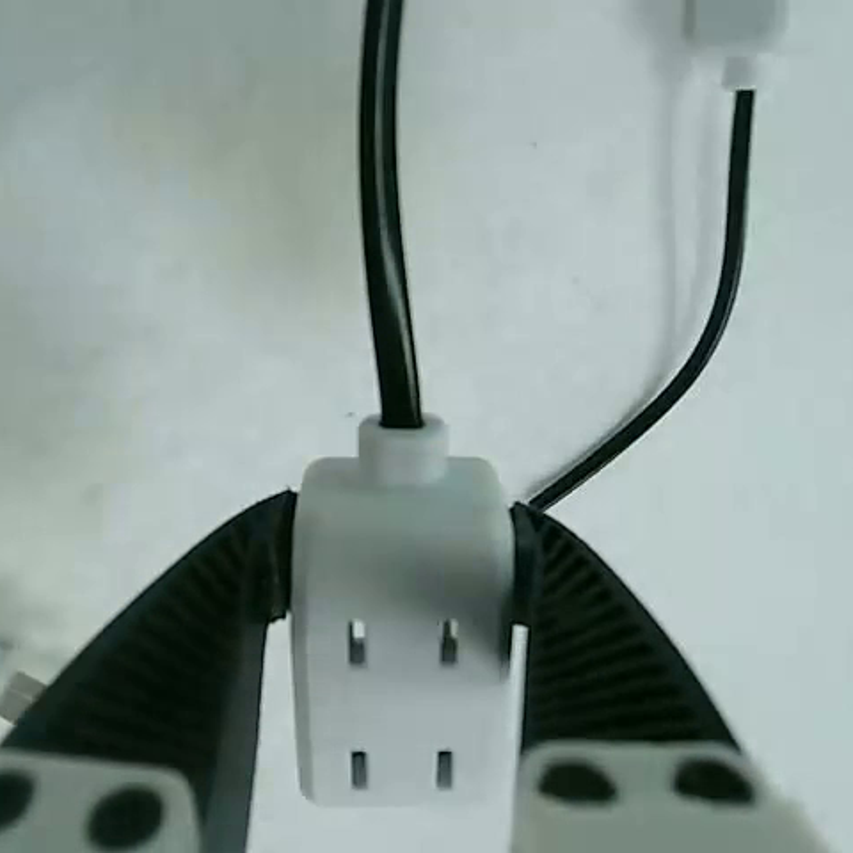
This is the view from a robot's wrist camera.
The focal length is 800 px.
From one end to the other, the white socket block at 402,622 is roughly 6cm.
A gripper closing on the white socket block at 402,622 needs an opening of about 3cm.
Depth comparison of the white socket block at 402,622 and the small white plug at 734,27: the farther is the small white plug.
